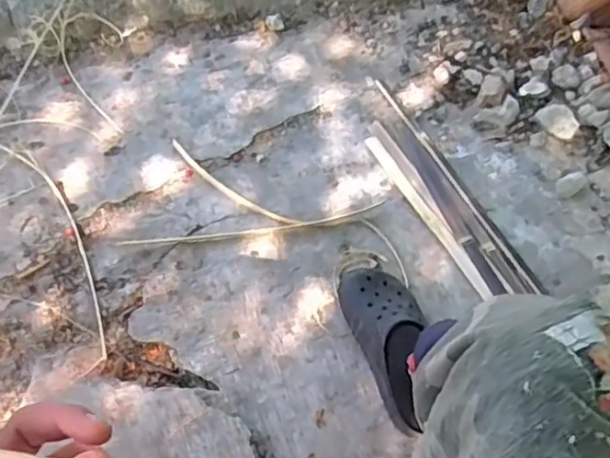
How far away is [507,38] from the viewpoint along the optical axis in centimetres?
151.5

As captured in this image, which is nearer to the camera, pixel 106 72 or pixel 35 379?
pixel 35 379

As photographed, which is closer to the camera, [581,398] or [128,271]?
[581,398]

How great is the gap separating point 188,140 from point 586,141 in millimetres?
809

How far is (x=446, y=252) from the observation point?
1.152 m

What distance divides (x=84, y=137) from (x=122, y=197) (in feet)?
0.579

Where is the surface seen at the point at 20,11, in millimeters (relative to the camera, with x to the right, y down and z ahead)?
(-644, -487, 1450)

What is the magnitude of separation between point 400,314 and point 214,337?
30.2 centimetres

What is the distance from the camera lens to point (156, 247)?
1.131 metres

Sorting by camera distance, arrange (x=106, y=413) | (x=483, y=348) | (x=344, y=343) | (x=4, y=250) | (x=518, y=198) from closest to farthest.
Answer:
(x=483, y=348)
(x=106, y=413)
(x=344, y=343)
(x=4, y=250)
(x=518, y=198)

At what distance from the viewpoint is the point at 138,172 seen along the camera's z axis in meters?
1.254

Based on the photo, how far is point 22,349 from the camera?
39.53 inches

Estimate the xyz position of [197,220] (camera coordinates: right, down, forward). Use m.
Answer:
(-0.203, -0.014, 1.182)

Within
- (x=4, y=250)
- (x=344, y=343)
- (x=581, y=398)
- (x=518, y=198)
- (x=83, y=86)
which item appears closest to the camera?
(x=581, y=398)

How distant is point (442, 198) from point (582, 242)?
10.35 inches

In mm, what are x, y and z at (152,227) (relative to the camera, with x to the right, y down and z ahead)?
(-284, -1, 1169)

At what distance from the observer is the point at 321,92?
1.411m

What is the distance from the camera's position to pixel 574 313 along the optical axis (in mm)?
454

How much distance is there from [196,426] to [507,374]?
0.558 meters

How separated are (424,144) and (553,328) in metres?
0.903

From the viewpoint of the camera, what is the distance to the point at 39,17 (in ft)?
4.780

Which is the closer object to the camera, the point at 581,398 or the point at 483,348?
the point at 581,398

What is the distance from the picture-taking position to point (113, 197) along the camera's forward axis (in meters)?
1.216
